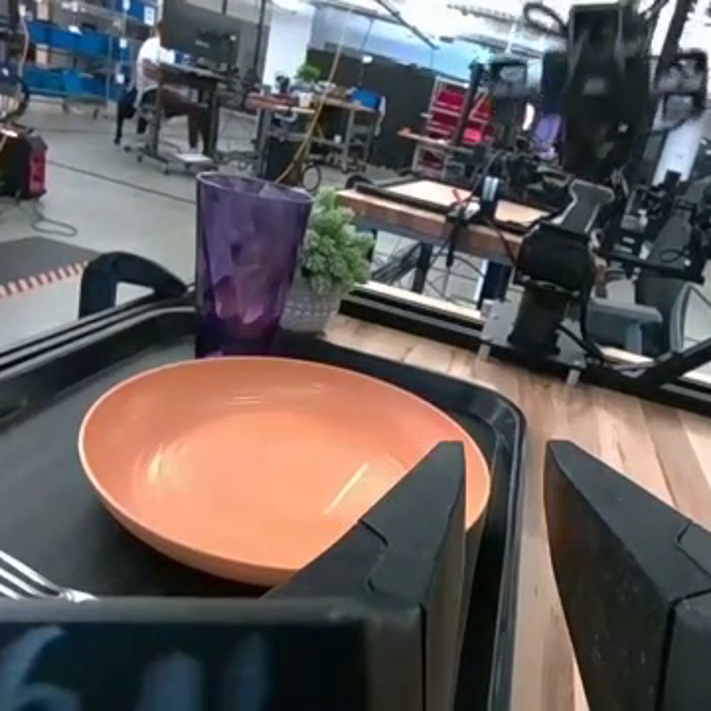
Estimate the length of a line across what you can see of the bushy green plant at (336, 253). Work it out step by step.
Actual span ≈ 8.9 cm
Opposite edges: (331, 293), (343, 209)
Apparent span = √((343 - 331)² + (293 - 209)²) = 85 px
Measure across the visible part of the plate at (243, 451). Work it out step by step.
Actual span ≈ 23.8 cm
Opposite edges: (85, 472), (486, 472)
Apparent span = 486 - 85 = 401 px
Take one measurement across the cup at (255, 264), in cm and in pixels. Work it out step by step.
Actual span ≈ 7.7 cm
Opposite edges: (196, 264), (297, 264)
Apparent span = 297 - 196 = 101 px
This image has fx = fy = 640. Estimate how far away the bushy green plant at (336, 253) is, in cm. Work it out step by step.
Distance from the camera = focal length × actual span / apparent span = 640 × 8.9 / 85 = 67.0 cm
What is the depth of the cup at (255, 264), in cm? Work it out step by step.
Distance from the camera = focal length × actual span / apparent span = 640 × 7.7 / 101 = 48.8 cm
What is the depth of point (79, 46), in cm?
514.0
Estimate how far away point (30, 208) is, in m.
3.923
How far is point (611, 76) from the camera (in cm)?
53.4
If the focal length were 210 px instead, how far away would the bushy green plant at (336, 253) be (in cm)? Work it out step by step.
Distance from the camera = focal length × actual span / apparent span = 210 × 8.9 / 85 = 22.0 cm
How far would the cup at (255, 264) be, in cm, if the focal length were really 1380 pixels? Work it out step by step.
Distance from the camera = focal length × actual span / apparent span = 1380 × 7.7 / 101 = 105.2 cm
